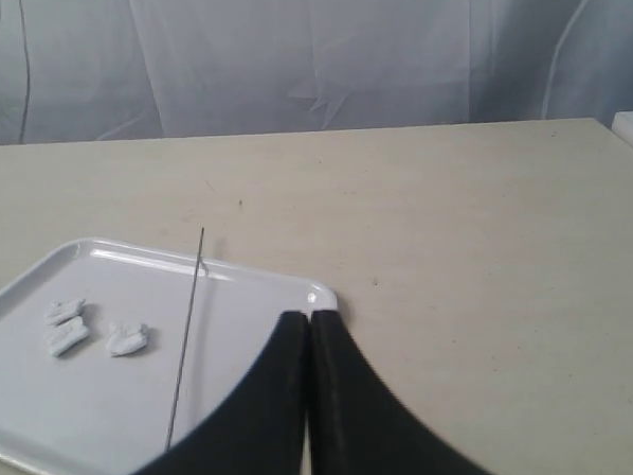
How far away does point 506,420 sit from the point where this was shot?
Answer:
approx. 0.312 metres
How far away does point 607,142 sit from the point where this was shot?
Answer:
approx. 0.594 metres
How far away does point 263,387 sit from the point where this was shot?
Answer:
approx. 0.084 metres
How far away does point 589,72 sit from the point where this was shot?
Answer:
approx. 0.720 metres
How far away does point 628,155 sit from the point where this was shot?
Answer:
approx. 0.568 metres
